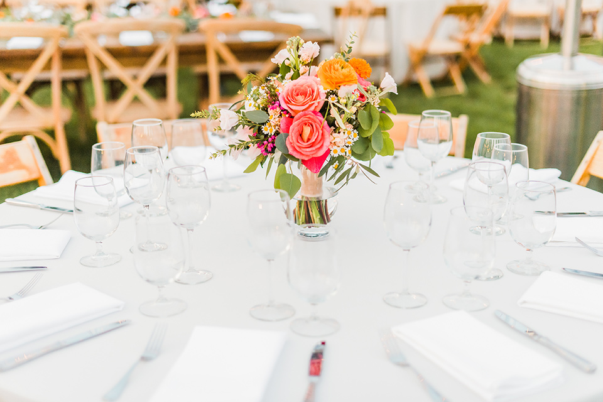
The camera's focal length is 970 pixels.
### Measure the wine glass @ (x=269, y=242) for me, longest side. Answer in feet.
0.6 ft

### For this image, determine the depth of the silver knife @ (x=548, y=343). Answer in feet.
4.5 ft

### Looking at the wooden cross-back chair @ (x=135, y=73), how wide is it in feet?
1.2 ft

